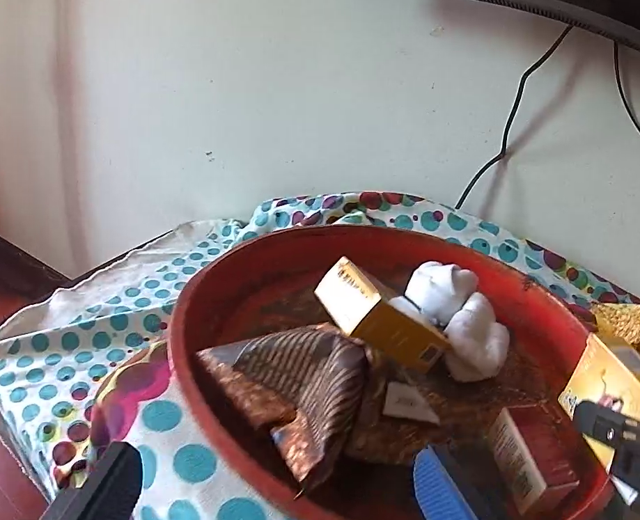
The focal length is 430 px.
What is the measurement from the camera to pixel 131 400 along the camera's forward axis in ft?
0.764

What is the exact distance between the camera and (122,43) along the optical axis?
75.4 centimetres

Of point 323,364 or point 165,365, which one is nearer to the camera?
point 323,364

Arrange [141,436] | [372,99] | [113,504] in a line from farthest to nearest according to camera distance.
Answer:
[372,99]
[141,436]
[113,504]

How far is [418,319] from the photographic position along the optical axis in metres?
0.263

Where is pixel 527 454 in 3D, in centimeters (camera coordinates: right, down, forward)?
(11.8, 10.2, 19.9)

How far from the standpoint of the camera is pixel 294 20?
58.4cm

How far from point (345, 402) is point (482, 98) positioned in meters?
0.479

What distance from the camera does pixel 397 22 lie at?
51.8cm

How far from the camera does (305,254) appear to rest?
0.392 metres

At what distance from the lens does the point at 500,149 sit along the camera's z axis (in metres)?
0.519

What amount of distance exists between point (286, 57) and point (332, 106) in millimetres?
110

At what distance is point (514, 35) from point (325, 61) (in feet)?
0.899

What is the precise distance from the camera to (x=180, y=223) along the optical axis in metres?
0.864

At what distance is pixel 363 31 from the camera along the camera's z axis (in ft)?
1.792

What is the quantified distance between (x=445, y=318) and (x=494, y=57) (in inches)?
14.57

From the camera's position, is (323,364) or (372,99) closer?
(323,364)

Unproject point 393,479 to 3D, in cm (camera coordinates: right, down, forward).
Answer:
(4.3, 11.7, 20.8)

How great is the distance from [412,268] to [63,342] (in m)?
0.425

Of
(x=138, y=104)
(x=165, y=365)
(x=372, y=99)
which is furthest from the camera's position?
(x=138, y=104)

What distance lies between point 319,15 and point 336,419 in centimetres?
58.6

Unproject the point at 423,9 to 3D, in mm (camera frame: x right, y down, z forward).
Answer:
(144, -341, 494)

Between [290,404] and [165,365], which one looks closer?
[290,404]
